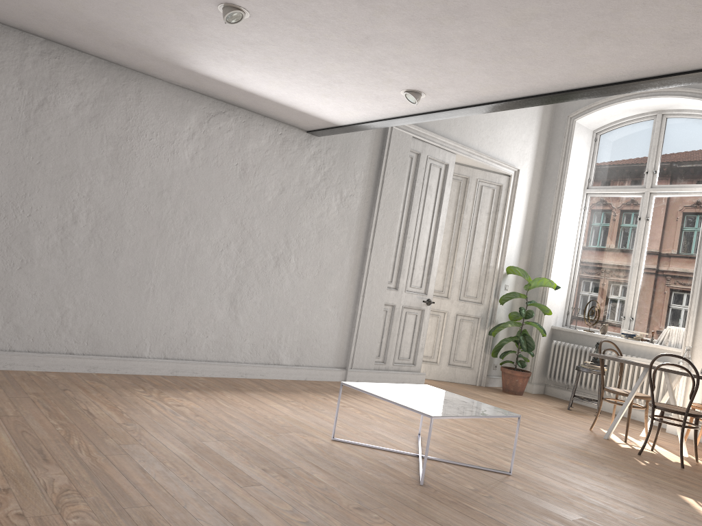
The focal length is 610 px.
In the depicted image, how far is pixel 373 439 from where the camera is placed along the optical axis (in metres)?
4.28

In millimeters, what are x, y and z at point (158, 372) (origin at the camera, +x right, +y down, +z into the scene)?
(-1654, 901, 5230)

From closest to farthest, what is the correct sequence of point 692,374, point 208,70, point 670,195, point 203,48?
point 203,48 → point 208,70 → point 692,374 → point 670,195

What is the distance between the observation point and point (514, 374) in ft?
25.2

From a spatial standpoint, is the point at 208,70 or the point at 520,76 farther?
the point at 208,70

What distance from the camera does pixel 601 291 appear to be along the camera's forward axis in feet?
26.7

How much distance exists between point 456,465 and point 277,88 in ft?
10.1

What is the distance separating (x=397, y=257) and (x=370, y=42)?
362 centimetres

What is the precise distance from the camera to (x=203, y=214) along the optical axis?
5394 millimetres

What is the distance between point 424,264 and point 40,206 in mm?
4206

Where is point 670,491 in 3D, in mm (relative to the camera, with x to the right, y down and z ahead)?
(2215, 1551, 4220)

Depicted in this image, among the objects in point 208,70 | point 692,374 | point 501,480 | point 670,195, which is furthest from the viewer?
point 670,195

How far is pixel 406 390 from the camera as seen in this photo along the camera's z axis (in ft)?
13.7

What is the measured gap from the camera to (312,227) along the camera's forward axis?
20.1ft

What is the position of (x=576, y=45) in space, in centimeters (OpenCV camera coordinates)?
(116, -115, 313)

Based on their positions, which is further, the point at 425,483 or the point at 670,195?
the point at 670,195

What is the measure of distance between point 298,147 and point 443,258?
9.06ft

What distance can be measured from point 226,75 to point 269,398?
2.60 meters

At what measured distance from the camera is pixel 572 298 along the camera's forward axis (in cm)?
844

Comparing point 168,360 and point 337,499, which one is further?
point 168,360

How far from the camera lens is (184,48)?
4192 millimetres

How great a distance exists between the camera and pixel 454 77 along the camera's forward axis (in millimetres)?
3878

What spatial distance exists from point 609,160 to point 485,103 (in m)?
4.84
